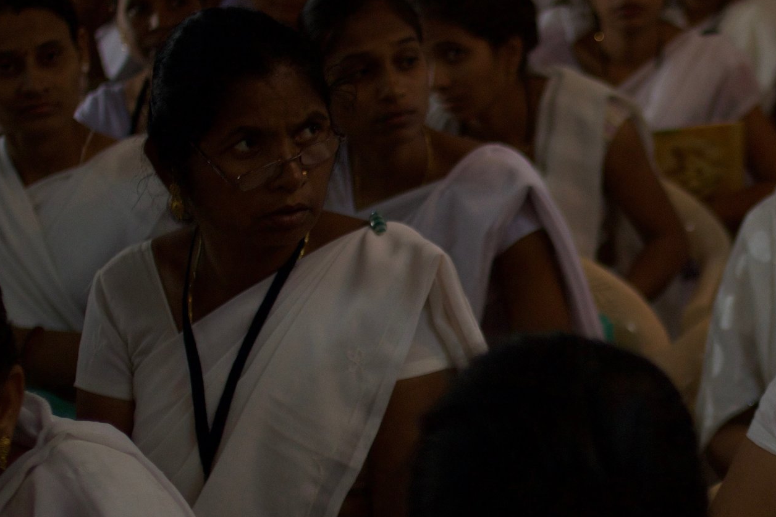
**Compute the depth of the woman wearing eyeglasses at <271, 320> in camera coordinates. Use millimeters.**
2412mm

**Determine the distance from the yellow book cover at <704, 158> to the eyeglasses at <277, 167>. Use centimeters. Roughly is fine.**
167cm

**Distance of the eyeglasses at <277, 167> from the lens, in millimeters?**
2401mm

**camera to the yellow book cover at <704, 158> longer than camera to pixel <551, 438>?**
Yep

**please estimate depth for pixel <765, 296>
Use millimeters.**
2920mm

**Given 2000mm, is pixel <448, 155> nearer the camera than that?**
Nope

